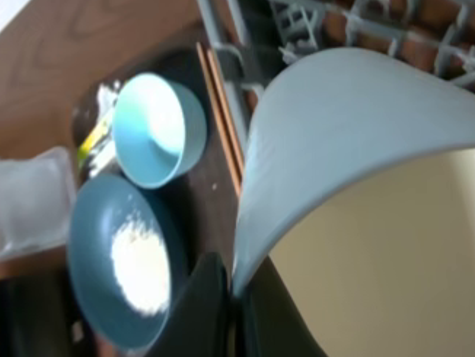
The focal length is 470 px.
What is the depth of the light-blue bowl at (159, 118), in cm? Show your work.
Actual size ≈ 11.9 cm
Opposite edges: (159, 76), (159, 187)
Apparent size = 187 - 76 = 111 px
Distance = focal length · actual size / apparent size = 470 · 11.9 / 111 = 50.4 cm
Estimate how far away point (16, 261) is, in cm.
82.0
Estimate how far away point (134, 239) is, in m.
0.59
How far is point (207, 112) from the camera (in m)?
0.51
